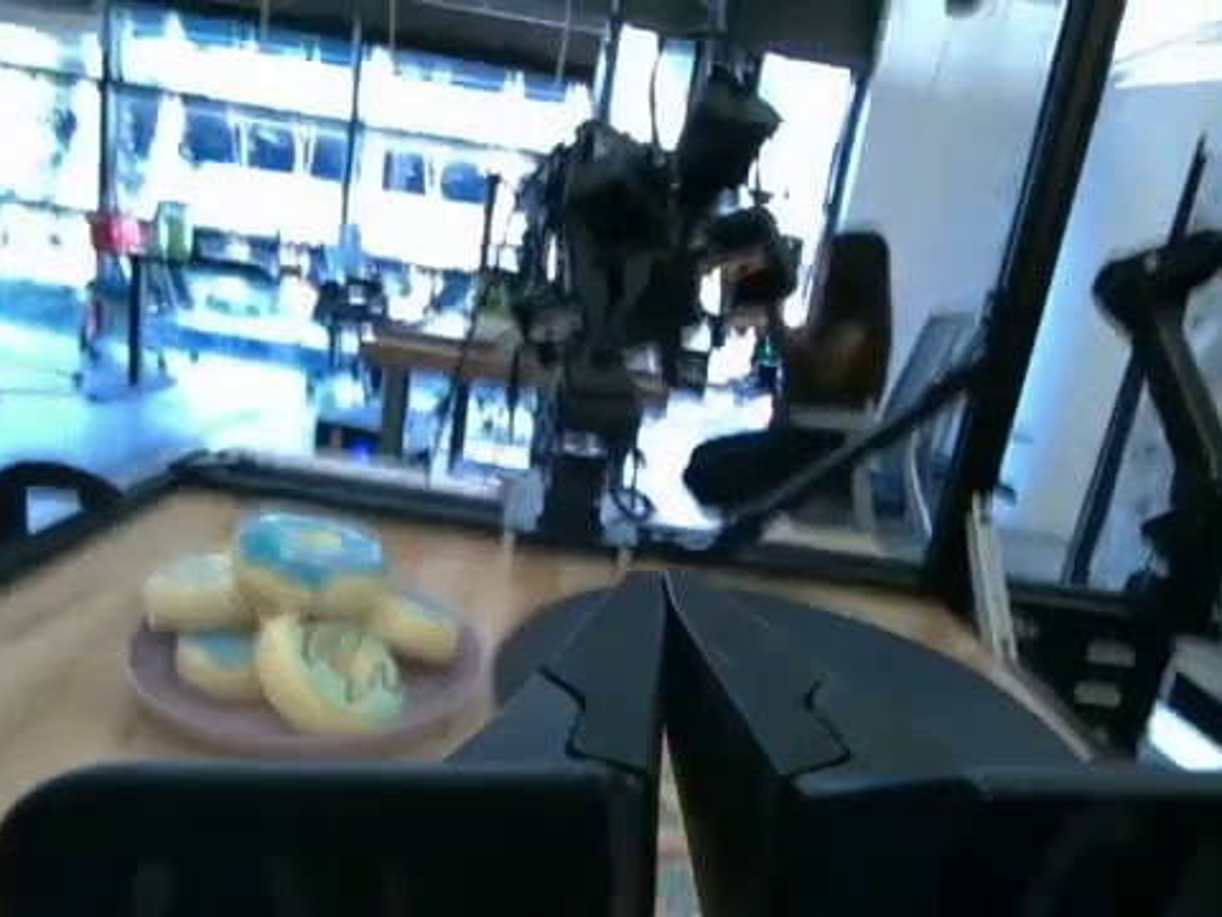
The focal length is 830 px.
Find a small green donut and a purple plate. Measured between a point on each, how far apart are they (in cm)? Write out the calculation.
Small green donut: at (327, 671), depth ≈ 40.2 cm
Purple plate: at (232, 727), depth ≈ 40.1 cm
Gap in the image plane ≈ 5.4 cm
Depth gap = 40.2 - 40.1 = 0.1 cm
Distance = sqrt(gap in the image plane^2 + depth gap^2) = sqrt(5.4^2 + 0.1^2) = 5.4 cm
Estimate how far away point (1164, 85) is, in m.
3.260
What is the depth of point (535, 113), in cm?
381.1
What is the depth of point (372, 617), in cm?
45.9
